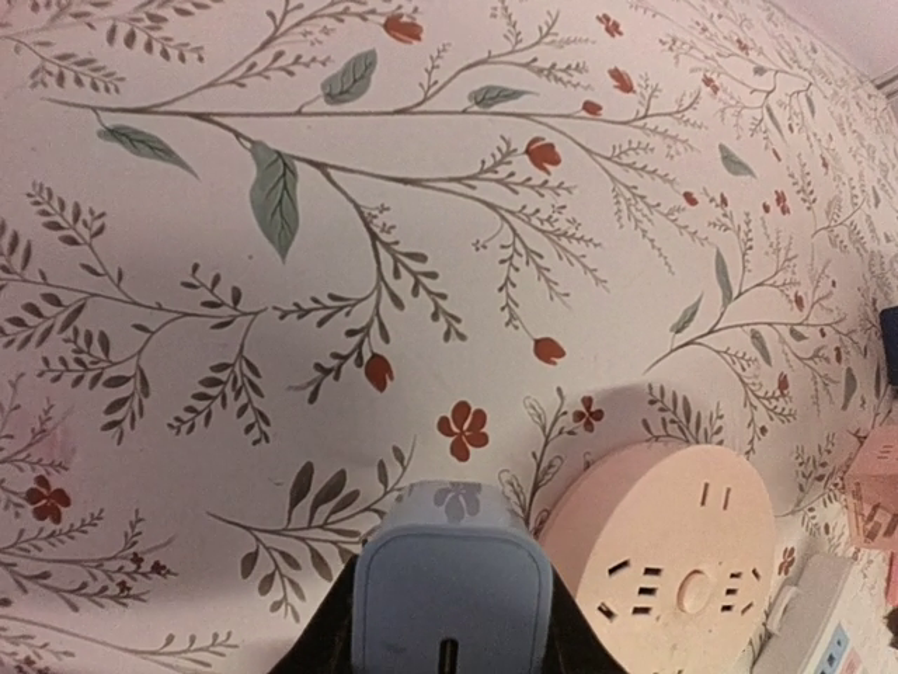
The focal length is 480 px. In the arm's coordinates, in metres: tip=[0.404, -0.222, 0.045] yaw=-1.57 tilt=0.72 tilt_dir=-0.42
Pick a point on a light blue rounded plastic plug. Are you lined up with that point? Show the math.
Light blue rounded plastic plug: at (449, 583)
Spot straight below the gripper: (401, 534)
Error right in the image ≈ -0.012 m (measured in the arm's xy plane; from this camera angle, the point appears right of the landing spot)
Error up in the image ≈ 0.010 m (measured in the arm's xy plane; from this camera angle, the point appears below the landing spot)
Image right, in the arm's axes = (cos(yaw), sin(yaw)) = (cos(-1.57), sin(-1.57)) = (0.001, -1.000)
Image up, in the arm's axes = (-sin(yaw), cos(yaw)) = (1.000, 0.001)
Move = error right × image right + error up × image up = -0.012 × (0.001, -1.000) + 0.010 × (1.000, 0.001) = (0.010, 0.012) m
Target = tip + move = (0.404, -0.222) + (0.010, 0.012) = (0.414, -0.210) m
Length of the move = √(0.010² + 0.012²) = 0.016 m
Lined up (within 0.02 m)? 0.016 < 0.02, so yes
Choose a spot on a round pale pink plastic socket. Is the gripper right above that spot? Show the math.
Round pale pink plastic socket: at (669, 563)
Spot straight below the gripper: (401, 534)
Error right in the image ≈ 0.077 m
Error up in the image ≈ -0.014 m
Image right, in the arm's axes = (cos(yaw), sin(yaw)) = (cos(-1.57), sin(-1.57)) = (0.001, -1.000)
Image up, in the arm's axes = (-sin(yaw), cos(yaw)) = (1.000, 0.001)
Move = error right × image right + error up × image up = 0.077 × (0.001, -1.000) + (-0.014) × (1.000, 0.001) = (-0.014, -0.077) m
Target = tip + move = (0.404, -0.222) + (-0.014, -0.077) = (0.390, -0.299) m
Length of the move = √((-0.014)² + (-0.077)²) = 0.078 m
Lined up (within 0.02 m)? 0.078 ≥ 0.02, so no
